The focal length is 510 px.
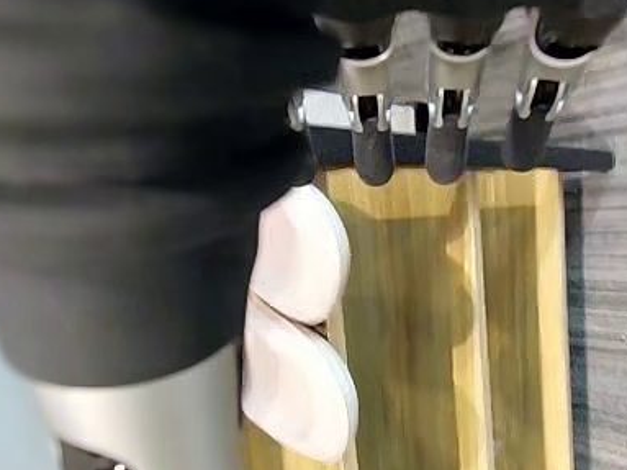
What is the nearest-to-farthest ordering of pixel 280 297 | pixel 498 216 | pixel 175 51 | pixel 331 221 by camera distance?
1. pixel 175 51
2. pixel 331 221
3. pixel 280 297
4. pixel 498 216

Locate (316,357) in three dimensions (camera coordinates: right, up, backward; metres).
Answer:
(0.003, -0.081, -0.325)

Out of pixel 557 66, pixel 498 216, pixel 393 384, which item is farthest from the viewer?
pixel 498 216

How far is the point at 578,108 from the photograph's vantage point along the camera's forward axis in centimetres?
64.0

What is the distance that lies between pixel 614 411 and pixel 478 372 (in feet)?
0.99

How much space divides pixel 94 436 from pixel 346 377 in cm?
28.1

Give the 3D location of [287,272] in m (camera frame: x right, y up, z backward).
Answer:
(-0.016, -0.026, -0.345)

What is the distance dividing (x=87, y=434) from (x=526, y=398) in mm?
666

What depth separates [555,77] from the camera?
0.15 meters

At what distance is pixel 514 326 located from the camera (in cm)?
62.3

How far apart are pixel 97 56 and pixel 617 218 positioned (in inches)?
27.30

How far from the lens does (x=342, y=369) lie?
1.052 feet

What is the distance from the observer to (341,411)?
0.31 m

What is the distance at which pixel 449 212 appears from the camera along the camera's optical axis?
47.3 centimetres

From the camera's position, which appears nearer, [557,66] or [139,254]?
[139,254]

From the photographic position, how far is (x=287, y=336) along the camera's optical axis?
0.35m

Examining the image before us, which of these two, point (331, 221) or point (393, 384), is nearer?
point (331, 221)

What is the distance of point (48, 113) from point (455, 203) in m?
0.45

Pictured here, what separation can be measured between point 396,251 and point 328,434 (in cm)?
24.8

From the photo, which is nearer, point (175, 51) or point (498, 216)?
point (175, 51)

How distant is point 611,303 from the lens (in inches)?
24.43

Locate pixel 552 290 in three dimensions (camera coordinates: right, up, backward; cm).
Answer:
(29.0, -6.7, -58.7)

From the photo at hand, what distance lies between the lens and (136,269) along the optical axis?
0.05 metres
